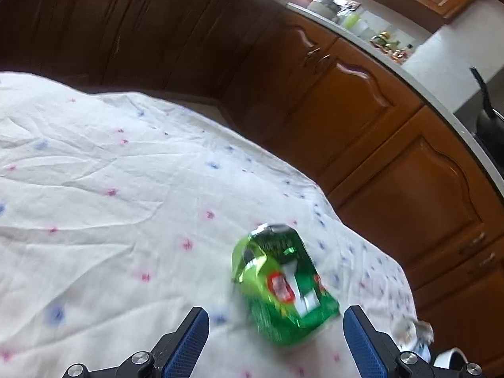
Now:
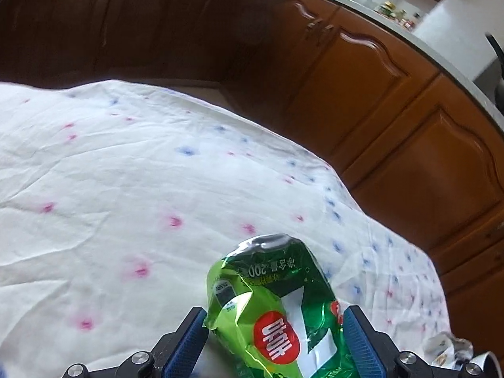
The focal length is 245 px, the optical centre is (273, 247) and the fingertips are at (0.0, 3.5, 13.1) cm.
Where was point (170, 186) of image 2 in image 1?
[205, 189]
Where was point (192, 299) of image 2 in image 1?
[222, 267]
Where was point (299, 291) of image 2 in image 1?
[293, 263]
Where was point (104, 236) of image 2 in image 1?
[159, 218]
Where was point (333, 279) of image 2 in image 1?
[318, 267]
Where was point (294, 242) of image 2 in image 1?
[291, 231]
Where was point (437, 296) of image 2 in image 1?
[405, 294]
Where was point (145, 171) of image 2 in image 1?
[186, 176]
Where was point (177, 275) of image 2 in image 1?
[212, 250]
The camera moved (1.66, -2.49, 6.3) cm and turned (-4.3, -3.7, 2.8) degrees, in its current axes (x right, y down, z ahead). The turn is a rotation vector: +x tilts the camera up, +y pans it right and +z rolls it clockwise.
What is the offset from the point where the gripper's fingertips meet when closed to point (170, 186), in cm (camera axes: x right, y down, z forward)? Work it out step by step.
Match in image 1: (205, 189)
Lens distortion: too large to triangulate
Depth by eye: about 15.0 cm
Right of the camera: about -6.9 cm
Down from the camera: about -4.1 cm
From the fingertips = (right, down, depth) - fingertips = (-6.9, -4.1, 15.0) - (0.0, 3.5, 13.1) = (-6.9, -7.6, 1.9) cm
Would closing now pinch that exact spot? no
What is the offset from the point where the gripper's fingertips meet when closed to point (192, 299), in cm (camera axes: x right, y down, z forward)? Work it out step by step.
Match in image 1: (222, 267)
Lens distortion: small
Without the rotation = (222, 267) rotated by (4.3, 3.7, -2.8) degrees = (239, 250)
Disparity in y = 250 - 299 = -49 px
Pixels from centre = 250 - 247 = 3 px
Depth = (focal length * move down - pixels from centre * move ahead) / disparity = (245 * (-2.49) - 3 * 6.3) / (-49) = (-610.05 - 18.9) / (-49) = -628.95 / (-49) = 12.8 cm
Right of the camera: about -4.5 cm
Down from the camera: about 2.9 cm
From the fingertips = (right, down, depth) - fingertips = (-4.5, 2.9, 12.8) - (0.0, 3.5, 13.1) = (-4.5, -0.6, -0.3) cm
Would closing now pinch that exact spot? maybe
